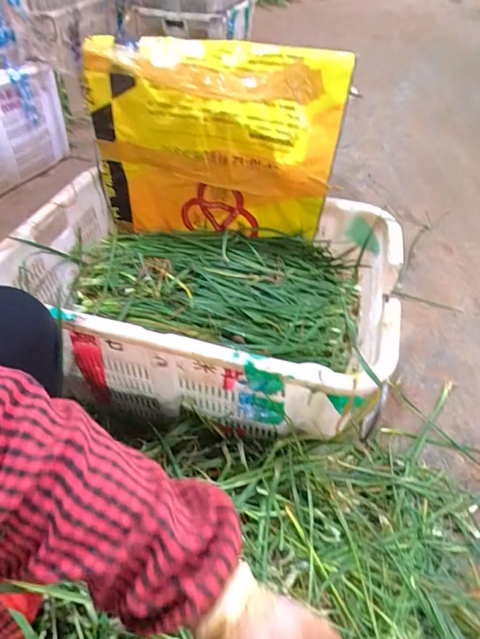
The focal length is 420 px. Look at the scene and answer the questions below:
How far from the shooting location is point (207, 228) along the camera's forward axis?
100.7cm

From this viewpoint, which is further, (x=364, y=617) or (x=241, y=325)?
(x=241, y=325)

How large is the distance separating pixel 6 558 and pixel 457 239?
5.068ft

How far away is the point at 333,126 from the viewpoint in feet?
2.599

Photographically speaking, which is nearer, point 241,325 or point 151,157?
point 241,325

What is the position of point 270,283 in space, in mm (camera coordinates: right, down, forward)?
(66, -79, 905)

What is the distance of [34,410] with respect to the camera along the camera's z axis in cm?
28.1

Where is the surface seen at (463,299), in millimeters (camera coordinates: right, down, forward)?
(664, -60, 1233)

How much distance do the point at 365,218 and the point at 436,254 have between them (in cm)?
65.4

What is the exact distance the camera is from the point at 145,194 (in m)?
1.011

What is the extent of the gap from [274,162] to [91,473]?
28.26 inches

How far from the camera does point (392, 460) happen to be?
86.2cm

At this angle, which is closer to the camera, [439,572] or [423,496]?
[439,572]

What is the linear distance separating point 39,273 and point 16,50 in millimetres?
1143

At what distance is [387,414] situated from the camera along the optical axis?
0.945 metres

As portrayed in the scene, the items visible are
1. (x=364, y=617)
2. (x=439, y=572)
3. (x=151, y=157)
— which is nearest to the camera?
(x=364, y=617)

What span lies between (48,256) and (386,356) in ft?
2.221

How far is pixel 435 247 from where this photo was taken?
1.413m

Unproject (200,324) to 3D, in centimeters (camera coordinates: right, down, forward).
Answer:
(-7.7, 0.9, 82.1)

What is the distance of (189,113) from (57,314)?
472 millimetres

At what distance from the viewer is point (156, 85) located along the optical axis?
2.551 ft

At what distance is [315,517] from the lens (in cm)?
65.4

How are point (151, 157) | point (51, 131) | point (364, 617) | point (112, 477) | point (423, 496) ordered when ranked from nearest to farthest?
1. point (112, 477)
2. point (364, 617)
3. point (423, 496)
4. point (151, 157)
5. point (51, 131)
